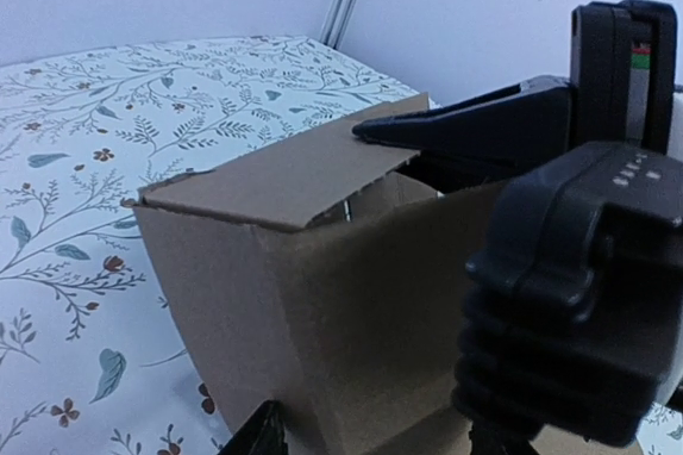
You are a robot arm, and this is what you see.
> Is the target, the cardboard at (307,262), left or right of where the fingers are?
left
